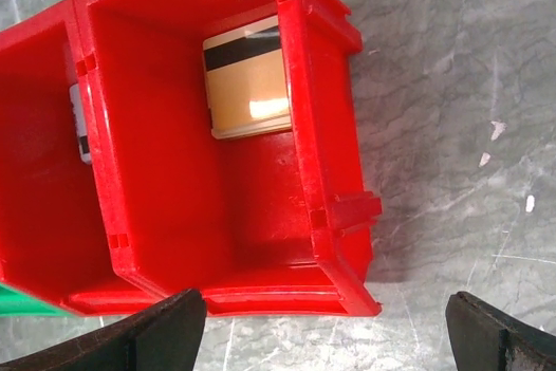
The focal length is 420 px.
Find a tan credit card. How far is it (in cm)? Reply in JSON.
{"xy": [246, 76], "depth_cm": 24.2}
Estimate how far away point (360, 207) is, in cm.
19.8
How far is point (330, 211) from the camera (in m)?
0.168
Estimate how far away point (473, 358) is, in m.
0.120
